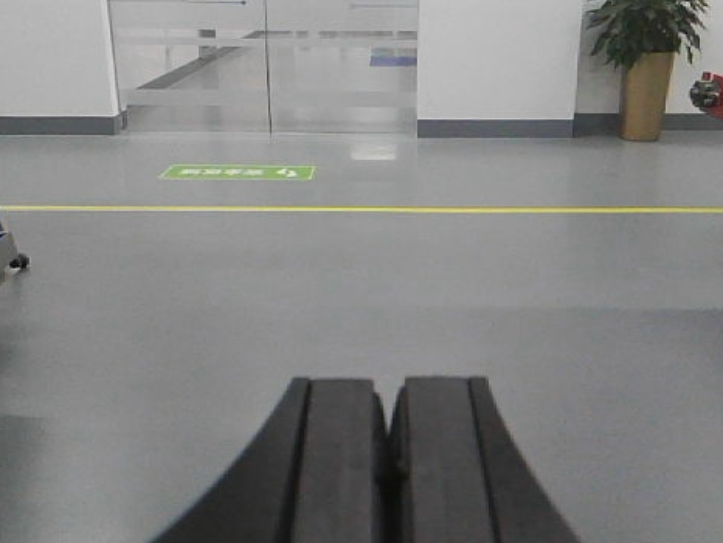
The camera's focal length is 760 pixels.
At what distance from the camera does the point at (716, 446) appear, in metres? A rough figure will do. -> approximately 1.73 m
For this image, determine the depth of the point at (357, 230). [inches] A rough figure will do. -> approximately 118 in
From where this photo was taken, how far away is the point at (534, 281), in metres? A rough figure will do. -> approximately 2.55 m
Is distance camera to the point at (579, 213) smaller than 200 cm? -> no
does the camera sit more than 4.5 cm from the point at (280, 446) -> yes
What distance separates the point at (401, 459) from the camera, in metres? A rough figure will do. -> approximately 0.10 m
